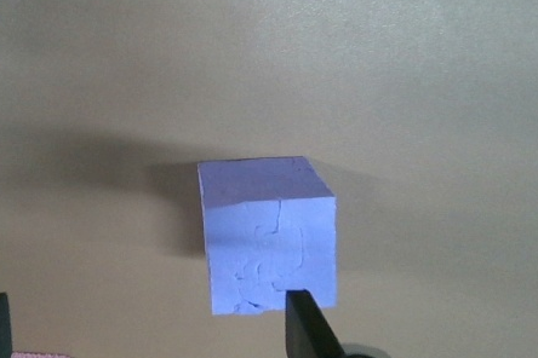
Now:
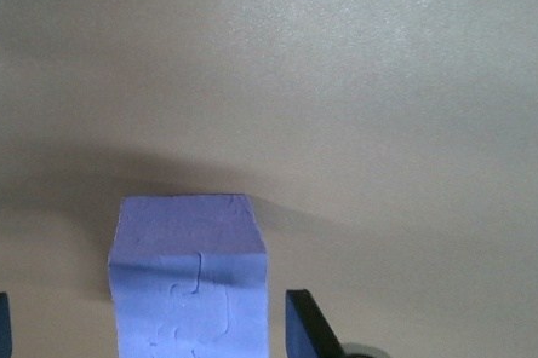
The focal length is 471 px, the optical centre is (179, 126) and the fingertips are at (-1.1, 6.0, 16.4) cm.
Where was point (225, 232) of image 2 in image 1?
[296, 184]
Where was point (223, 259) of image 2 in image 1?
[298, 203]
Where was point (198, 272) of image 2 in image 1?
[277, 214]
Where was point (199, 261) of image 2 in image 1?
[278, 205]
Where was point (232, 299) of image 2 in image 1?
[305, 237]
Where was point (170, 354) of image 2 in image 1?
[253, 287]
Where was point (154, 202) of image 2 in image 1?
[227, 165]
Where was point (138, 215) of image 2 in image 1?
[216, 175]
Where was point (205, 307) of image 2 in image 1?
[283, 245]
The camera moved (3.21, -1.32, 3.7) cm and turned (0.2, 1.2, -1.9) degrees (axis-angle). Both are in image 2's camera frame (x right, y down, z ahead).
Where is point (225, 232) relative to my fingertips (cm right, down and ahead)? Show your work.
Match in image 1: (296, 184)
Lens distortion: small
Without the rotation = (296, 184) rotated by (-0.2, -1.2, 1.9) degrees = (284, 189)
Disparity in x = 284 - 225 = 59 px
Pixels from centre = 284 - 179 = 105 px
Depth = (focal length * move right - pixels from centre * move ahead) / disparity = (471 * 3.21 - 105 * 3.7) / 59 = (1511.91 - 388.5) / 59 = 1123.41 / 59 = 19.0 cm
Right of the camera = (x - centre x) * depth / focal length = (225 - 179) * 19.0 / 471 = 1.9 cm
Down from the camera = (y - centre y) * depth / focal length = (232 - 126) * 19.0 / 471 = 4.3 cm
From the fingertips = (right, down, depth) - fingertips = (1.9, 4.3, 19.0) - (-1.1, 6.0, 16.4) = (3.0, -1.7, 2.6) cm
Between the fingers? no
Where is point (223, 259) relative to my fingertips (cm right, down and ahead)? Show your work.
Match in image 1: (298, 203)
Lens distortion: small
Without the rotation = (298, 203) rotated by (-0.2, -1.2, 1.9) degrees = (285, 208)
Disparity in x = 285 - 223 = 62 px
Pixels from centre = 285 - 179 = 106 px
Depth = (focal length * move right - pixels from centre * move ahead) / disparity = (471 * 3.21 - 106 * 3.7) / 62 = (1511.91 - 392.2) / 62 = 1119.71 / 62 = 18.1 cm
Right of the camera = (x - centre x) * depth / focal length = (223 - 179) * 18.1 / 471 = 1.7 cm
Down from the camera = (y - centre y) * depth / focal length = (259 - 126) * 18.1 / 471 = 5.1 cm
From the fingertips = (right, down, depth) - fingertips = (1.7, 5.1, 18.1) - (-1.1, 6.0, 16.4) = (2.8, -0.9, 1.7) cm
Between the fingers? no
